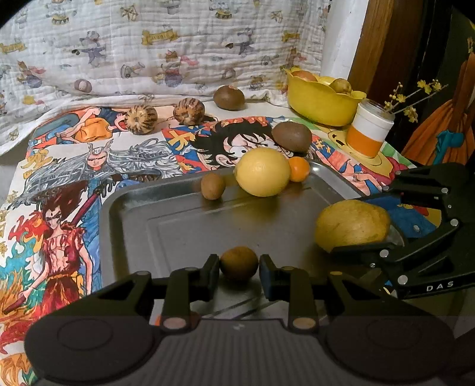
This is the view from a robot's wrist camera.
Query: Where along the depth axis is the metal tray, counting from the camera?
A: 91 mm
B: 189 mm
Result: B: 189 mm
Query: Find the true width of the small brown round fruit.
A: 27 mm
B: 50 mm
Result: A: 27 mm
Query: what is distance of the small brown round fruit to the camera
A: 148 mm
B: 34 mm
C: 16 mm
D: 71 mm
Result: A: 148 mm
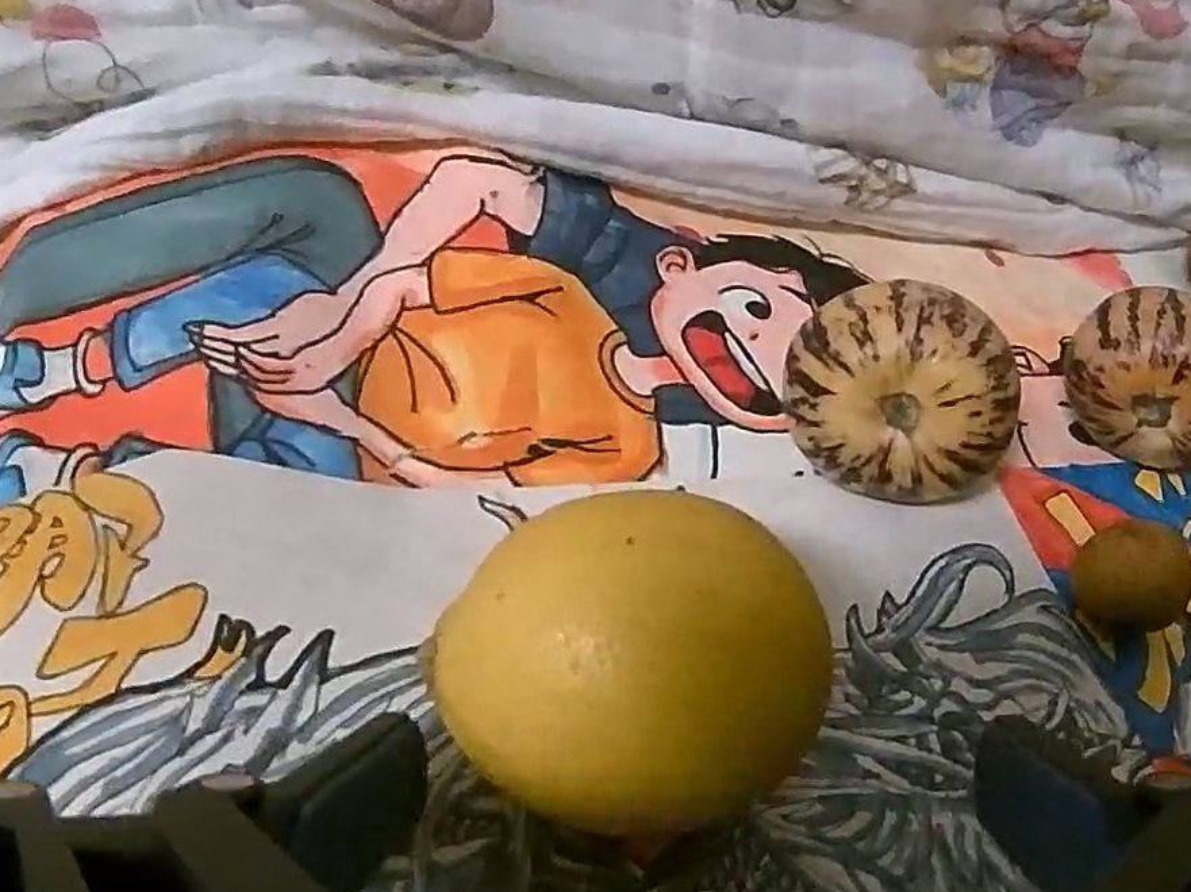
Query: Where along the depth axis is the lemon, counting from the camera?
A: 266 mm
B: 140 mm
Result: B: 140 mm
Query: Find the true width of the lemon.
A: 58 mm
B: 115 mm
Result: A: 58 mm
